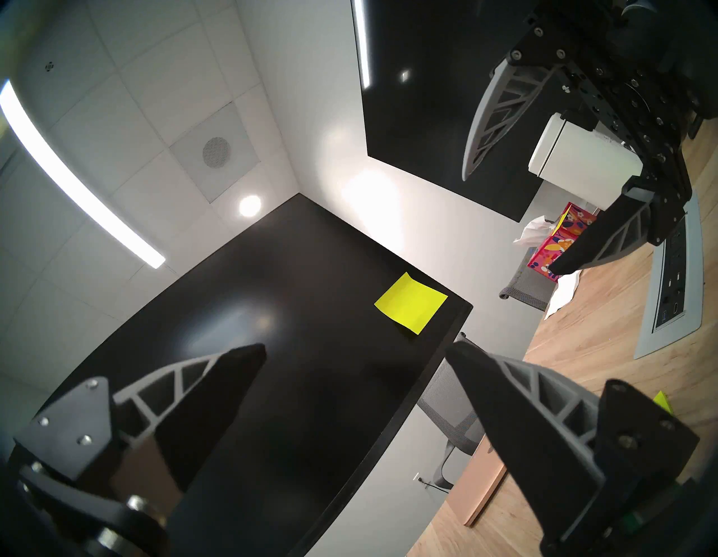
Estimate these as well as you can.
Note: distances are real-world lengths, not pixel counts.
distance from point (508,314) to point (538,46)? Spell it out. Two hundred twenty-three centimetres
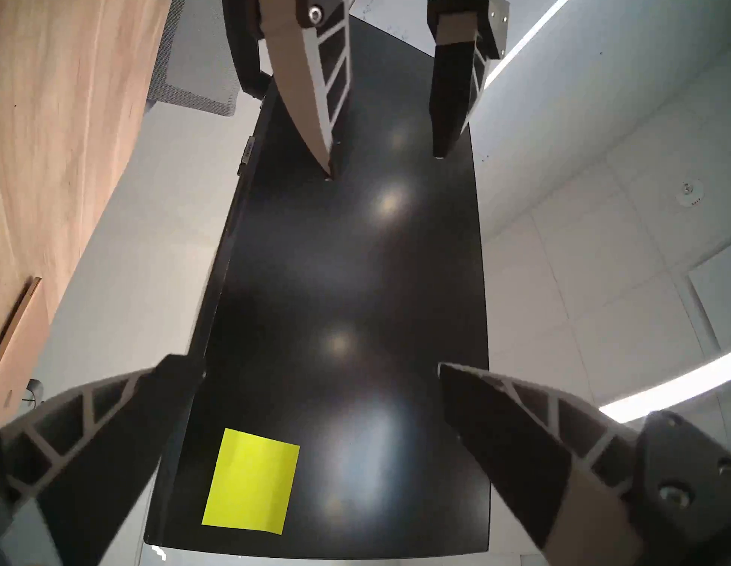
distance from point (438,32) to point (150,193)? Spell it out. Two hundred eighty-four centimetres
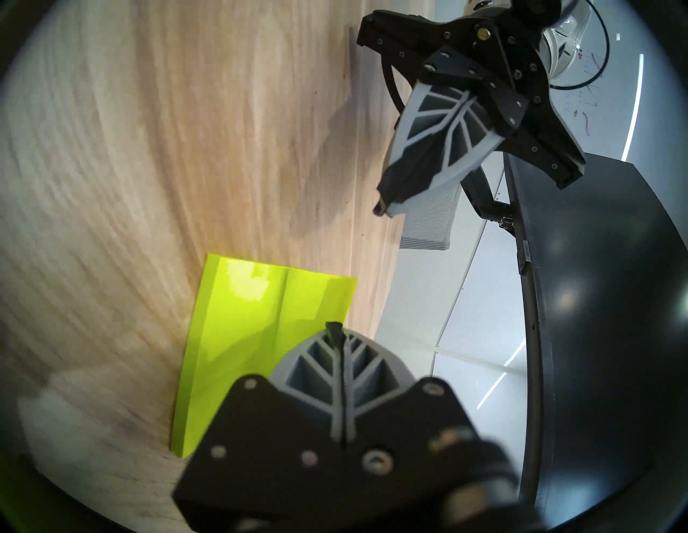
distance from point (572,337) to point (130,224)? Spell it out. Thirty-seven centimetres
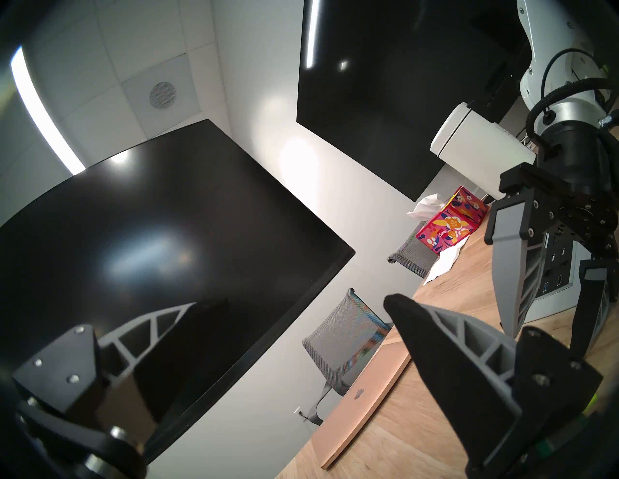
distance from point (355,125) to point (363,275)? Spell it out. One hundred forty-one centimetres
